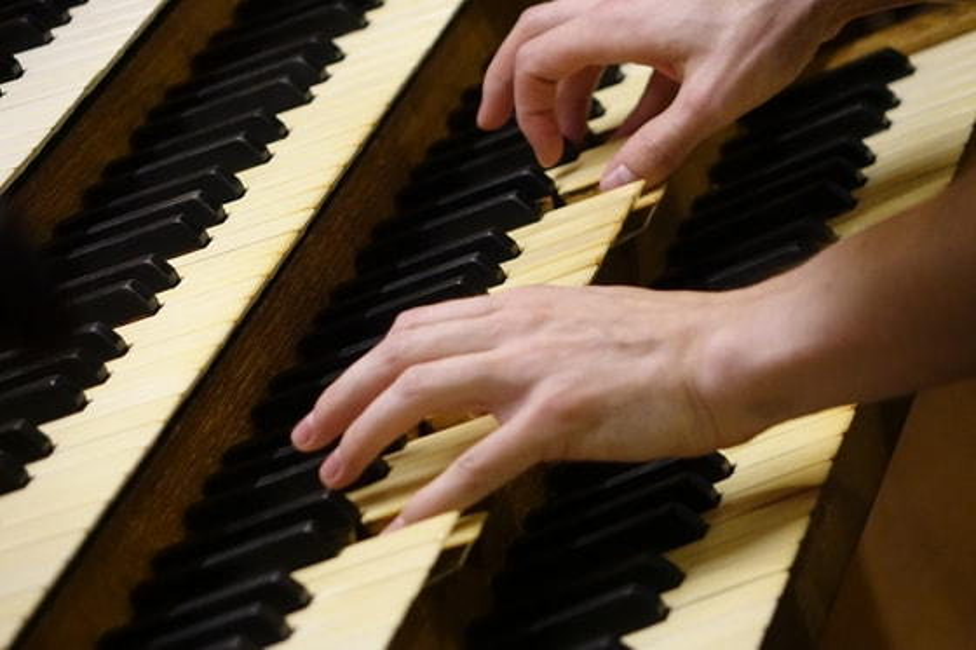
1. Depth reading at the black key at pixel (230,572) (cm)?
About 103.5 cm.
2. how wide the black key at pixel (230,572) is (cm)?
About 1.0 cm.
